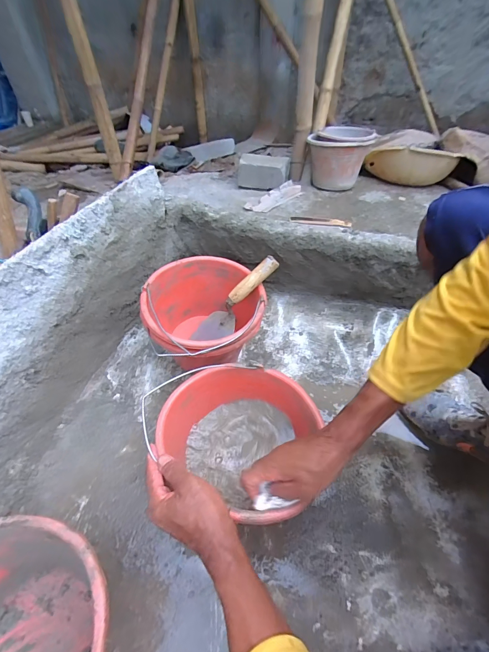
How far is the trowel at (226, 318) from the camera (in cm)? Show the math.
Edges: (275, 259), (198, 341)
Physical size ~ 24.0 cm
Size in the image = sqrt((275 - 198)**2 + (341 - 259)**2) = 112 px
Focal length ~ 310 px
Distance = focal length * physical size / size in the image = 310 * 24.0 / 112 = 66.4 cm
